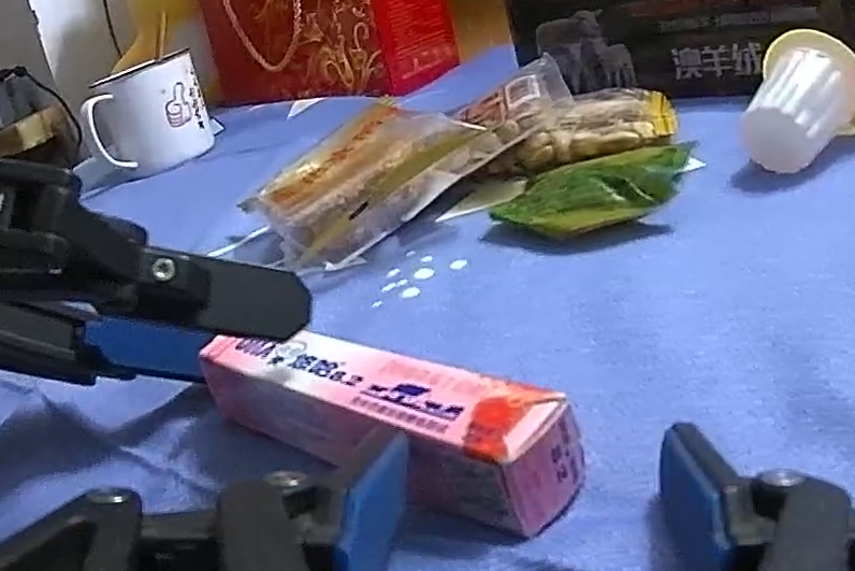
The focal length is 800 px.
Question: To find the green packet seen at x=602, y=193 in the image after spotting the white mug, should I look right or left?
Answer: right

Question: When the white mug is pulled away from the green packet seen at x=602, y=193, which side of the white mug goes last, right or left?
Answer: right

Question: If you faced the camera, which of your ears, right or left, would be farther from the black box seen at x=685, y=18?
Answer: right

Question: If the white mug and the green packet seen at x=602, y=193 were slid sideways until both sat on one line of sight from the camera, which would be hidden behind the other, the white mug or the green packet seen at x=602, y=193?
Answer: the white mug

